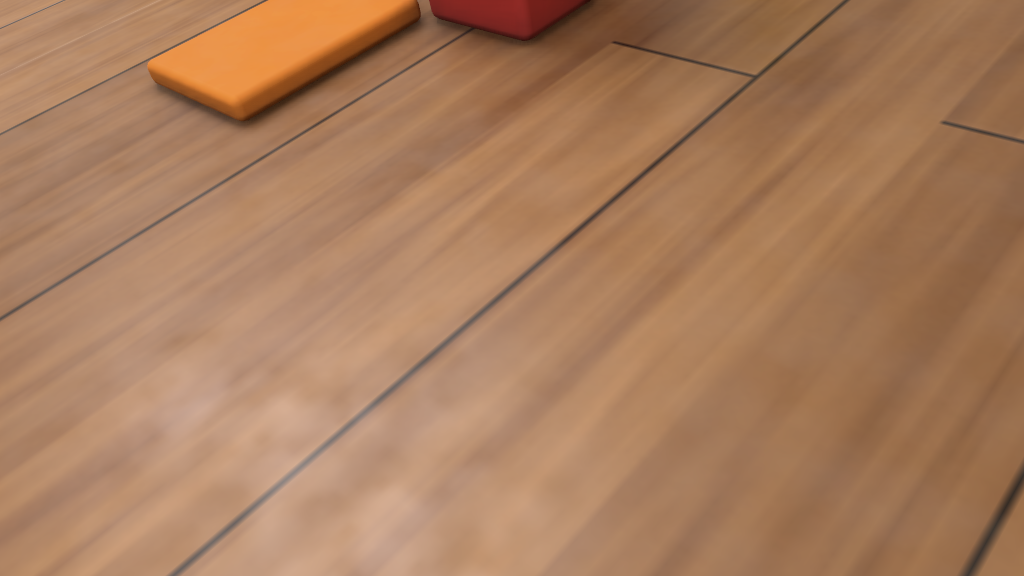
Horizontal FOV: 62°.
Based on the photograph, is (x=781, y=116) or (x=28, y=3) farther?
(x=28, y=3)

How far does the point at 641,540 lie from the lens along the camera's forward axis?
0.380 meters

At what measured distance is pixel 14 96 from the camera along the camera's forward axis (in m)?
0.855

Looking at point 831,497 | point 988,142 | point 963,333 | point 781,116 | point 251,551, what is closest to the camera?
point 831,497

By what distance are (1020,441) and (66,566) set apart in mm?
456

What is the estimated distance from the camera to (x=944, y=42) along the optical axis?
0.653 metres

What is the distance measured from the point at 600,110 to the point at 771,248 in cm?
20.6

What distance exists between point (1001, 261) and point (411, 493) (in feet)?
1.134

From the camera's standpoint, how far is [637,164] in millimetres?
597

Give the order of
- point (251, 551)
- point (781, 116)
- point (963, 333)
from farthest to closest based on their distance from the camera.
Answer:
point (781, 116) > point (963, 333) > point (251, 551)

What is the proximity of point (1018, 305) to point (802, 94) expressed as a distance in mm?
244

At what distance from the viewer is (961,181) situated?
1.733ft

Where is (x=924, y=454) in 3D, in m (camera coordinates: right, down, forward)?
(0.189, 0.076, 0.390)

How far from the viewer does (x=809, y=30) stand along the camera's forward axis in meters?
0.700

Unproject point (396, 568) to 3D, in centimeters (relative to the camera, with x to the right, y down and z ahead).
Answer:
(-5.3, 12.8, 38.9)

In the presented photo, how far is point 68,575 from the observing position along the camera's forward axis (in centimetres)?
41.4

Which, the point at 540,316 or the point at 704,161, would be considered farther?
the point at 704,161

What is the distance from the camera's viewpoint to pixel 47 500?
45.2 centimetres

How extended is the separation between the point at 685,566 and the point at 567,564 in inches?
2.02

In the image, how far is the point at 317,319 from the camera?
0.527 m

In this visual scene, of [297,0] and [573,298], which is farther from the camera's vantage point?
[297,0]

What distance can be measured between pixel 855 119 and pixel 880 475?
0.989ft

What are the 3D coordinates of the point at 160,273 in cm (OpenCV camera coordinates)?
(-24.3, -1.0, 58.9)
